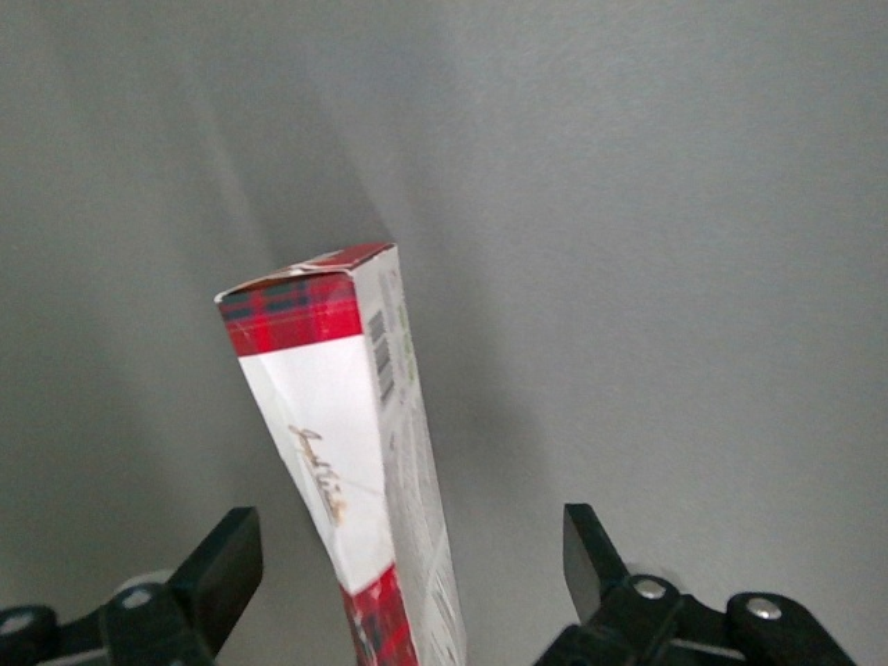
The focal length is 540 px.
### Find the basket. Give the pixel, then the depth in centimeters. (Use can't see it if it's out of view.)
can't see it

